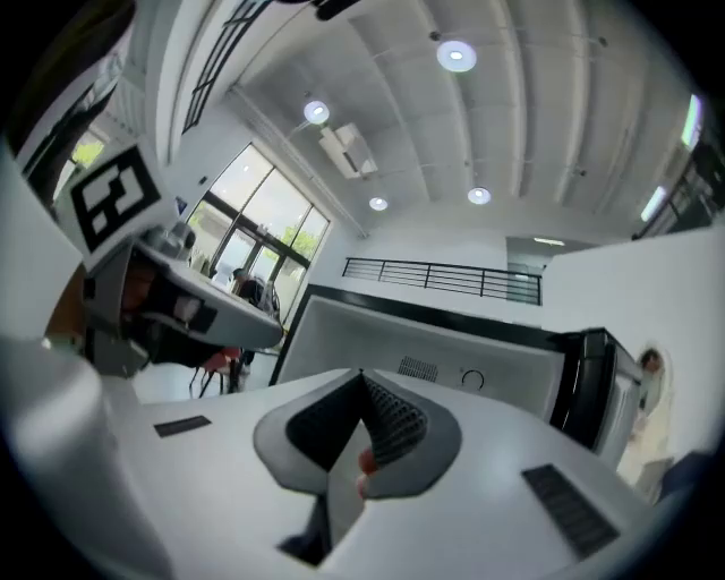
How far into the scene is the spot at x=515, y=261, counting from the camera? Measure in centimetres. About 357 cm.
depth from camera for the spot at x=378, y=222
Measure in centimetres. About 606 cm.
In this picture, how far from the camera is the spot at x=223, y=314? Measure in centimetres. About 10 cm.
